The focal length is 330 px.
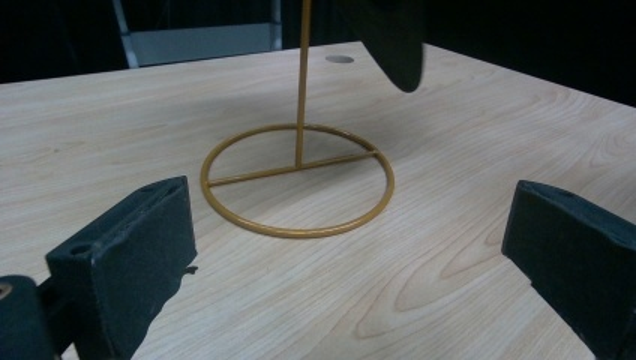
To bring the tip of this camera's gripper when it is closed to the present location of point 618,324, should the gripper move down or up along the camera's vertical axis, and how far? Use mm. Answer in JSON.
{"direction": "down", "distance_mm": 21}

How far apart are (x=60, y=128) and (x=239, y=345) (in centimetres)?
29.4

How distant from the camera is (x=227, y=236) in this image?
0.693ft

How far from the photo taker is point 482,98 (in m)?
0.44

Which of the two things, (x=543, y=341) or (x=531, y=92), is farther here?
(x=531, y=92)

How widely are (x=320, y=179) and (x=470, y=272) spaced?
0.13 metres

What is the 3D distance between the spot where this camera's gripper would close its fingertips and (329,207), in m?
0.13

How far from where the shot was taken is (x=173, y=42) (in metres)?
1.58

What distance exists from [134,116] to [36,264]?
196 millimetres

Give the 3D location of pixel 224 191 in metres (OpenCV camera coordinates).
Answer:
(-0.070, 0.009, 0.246)

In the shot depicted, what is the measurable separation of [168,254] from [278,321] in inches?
4.09

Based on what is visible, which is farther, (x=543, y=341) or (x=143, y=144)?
(x=143, y=144)

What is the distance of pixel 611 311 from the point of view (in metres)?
0.06

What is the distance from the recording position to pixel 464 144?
331 mm

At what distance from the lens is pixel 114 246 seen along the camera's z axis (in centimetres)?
6.0

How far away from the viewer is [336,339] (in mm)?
160

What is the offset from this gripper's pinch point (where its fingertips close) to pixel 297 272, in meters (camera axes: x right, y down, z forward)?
(-0.022, 0.048, 0.079)

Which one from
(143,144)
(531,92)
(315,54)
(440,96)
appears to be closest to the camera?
(143,144)

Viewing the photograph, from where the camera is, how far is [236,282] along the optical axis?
183mm

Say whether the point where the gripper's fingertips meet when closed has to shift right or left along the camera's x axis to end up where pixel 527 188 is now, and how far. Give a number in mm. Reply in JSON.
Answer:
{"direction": "right", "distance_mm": 44}

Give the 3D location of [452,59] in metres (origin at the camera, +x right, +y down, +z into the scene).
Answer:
(0.250, -0.222, 0.595)

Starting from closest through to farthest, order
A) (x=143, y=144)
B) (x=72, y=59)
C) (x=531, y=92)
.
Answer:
(x=143, y=144) < (x=531, y=92) < (x=72, y=59)

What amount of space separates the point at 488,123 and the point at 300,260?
29.6cm

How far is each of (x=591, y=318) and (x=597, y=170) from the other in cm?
31.9

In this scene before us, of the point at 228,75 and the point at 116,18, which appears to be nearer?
the point at 228,75

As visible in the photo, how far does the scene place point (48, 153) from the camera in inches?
10.85

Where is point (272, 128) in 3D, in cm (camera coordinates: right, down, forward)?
(-4.5, -5.2, 32.8)
